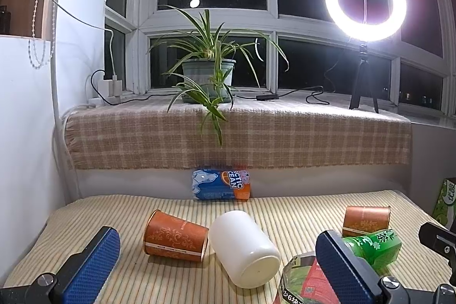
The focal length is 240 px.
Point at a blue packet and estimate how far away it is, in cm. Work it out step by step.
Location: (220, 185)
Edge pixels: (191, 185), (250, 185)
Size in pixels = 250 - 191 = 59 px
Actual size: about 12.2 cm
Distance from the camera = focal length * actual size / size in pixels = 240 * 12.2 / 59 = 49.6 cm
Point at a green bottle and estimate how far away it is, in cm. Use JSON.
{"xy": [373, 247], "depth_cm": 26.4}
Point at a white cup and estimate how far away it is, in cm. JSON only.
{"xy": [244, 254], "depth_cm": 26.8}
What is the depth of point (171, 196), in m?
0.545
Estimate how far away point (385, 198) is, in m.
0.497
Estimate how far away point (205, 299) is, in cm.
27.0
